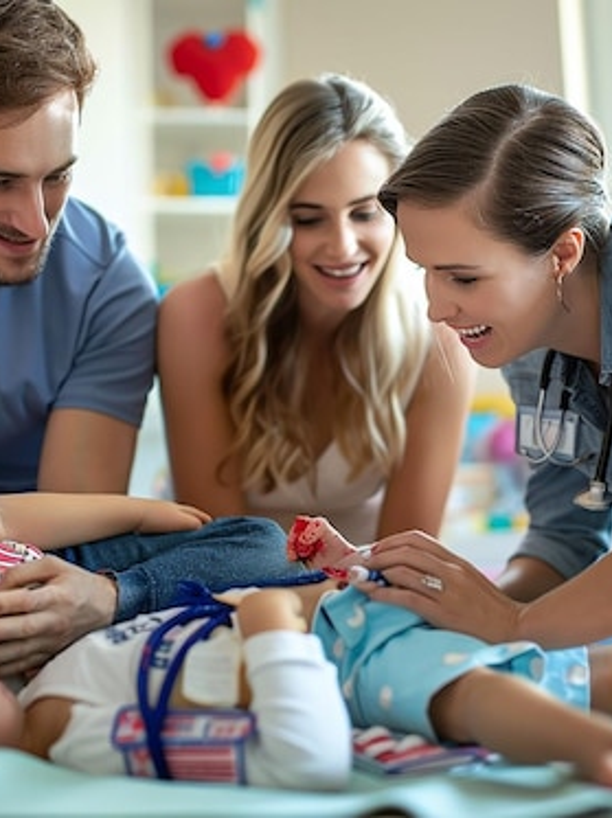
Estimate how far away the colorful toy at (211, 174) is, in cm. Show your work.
Edge pixels: (185, 174), (244, 174)
Actual span ≈ 16.5 cm
Span in the image = 244 - 185 = 59 px
Focal length ≈ 1320 px
Depth = focal length * actual span / span in the image = 1320 * 16.5 / 59 = 369.2 cm
